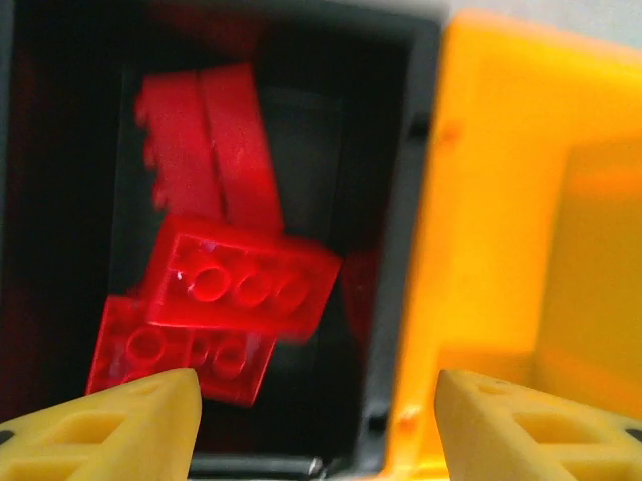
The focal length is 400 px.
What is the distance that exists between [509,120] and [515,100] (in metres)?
0.026

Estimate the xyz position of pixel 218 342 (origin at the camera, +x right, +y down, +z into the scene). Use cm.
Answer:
(-3.9, 4.0, 15.7)

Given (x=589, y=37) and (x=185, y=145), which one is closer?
(x=185, y=145)

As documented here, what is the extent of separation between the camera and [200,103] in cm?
14.3

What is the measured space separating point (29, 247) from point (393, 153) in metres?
0.109

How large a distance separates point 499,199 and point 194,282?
15.5 cm

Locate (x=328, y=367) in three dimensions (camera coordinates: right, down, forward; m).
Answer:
(0.006, 0.053, 0.165)

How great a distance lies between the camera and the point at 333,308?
16.7 centimetres

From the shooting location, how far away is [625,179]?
0.565 feet

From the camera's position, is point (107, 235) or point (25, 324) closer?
point (25, 324)

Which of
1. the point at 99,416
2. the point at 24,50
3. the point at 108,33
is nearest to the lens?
the point at 99,416

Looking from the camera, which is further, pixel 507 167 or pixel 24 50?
pixel 507 167

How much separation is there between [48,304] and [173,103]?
80 millimetres

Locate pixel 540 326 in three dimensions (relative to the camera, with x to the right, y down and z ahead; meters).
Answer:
(0.121, 0.046, 0.211)

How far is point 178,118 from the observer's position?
0.468 feet

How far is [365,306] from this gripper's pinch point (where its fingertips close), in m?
0.039

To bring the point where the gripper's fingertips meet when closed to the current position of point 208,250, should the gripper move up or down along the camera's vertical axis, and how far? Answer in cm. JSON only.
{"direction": "up", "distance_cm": 3.2}

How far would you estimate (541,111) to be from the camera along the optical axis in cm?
16.0

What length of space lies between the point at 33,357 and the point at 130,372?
3.2cm

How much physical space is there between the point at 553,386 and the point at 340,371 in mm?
127

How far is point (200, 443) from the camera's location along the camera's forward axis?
15.5cm

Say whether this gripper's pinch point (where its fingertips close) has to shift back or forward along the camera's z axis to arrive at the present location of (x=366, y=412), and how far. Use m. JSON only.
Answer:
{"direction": "forward", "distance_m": 0.027}

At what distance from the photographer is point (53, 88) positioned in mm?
115

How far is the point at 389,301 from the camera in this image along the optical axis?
11.6 cm

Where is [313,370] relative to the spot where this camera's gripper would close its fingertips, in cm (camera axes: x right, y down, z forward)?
(-0.2, 2.8, 9.9)

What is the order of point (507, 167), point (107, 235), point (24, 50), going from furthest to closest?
point (507, 167) → point (107, 235) → point (24, 50)

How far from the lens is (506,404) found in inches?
2.79
